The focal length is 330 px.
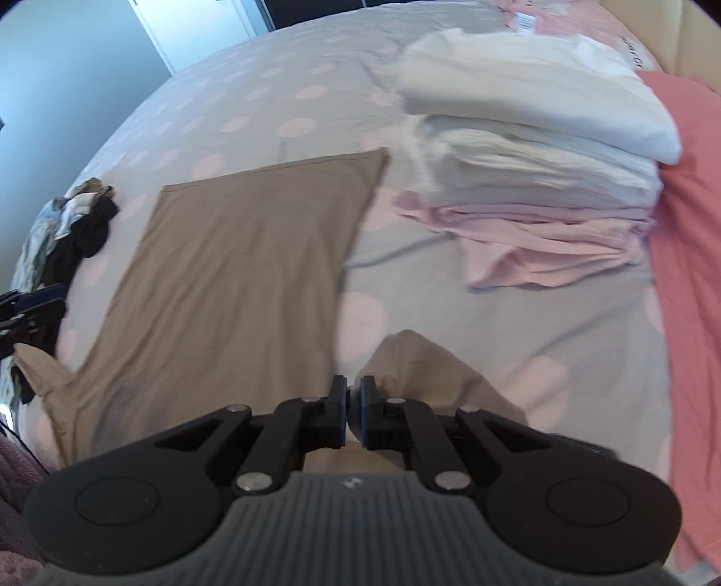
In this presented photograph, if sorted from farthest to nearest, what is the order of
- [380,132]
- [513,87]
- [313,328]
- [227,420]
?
[380,132]
[313,328]
[513,87]
[227,420]

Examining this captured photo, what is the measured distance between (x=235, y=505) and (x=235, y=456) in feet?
0.080

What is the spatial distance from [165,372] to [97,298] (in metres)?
0.255

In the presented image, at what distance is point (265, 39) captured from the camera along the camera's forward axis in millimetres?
1098

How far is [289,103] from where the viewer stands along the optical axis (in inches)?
23.58

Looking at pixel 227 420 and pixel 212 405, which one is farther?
pixel 212 405

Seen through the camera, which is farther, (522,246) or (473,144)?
(522,246)

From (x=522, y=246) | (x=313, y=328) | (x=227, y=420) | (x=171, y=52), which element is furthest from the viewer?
(x=171, y=52)

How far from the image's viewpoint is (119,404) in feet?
1.057

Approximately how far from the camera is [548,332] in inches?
9.93

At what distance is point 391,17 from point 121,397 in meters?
1.308

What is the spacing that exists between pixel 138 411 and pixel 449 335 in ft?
1.117

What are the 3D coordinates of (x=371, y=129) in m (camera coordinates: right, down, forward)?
(0.024, -0.264, 0.465)

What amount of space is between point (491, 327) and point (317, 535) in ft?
0.842

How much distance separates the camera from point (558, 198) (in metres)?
0.255

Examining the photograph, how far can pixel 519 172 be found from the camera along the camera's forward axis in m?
0.244

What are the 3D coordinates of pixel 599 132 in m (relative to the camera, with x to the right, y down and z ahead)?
(0.202, -0.142, 0.199)

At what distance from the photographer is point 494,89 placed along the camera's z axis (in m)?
0.214

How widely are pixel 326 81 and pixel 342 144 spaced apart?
29.7cm

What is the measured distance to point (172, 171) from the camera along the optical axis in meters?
0.579

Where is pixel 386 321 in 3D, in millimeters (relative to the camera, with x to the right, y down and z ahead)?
(27, 16, 297)

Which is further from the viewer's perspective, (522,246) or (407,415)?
(522,246)

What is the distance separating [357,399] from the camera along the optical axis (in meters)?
0.116
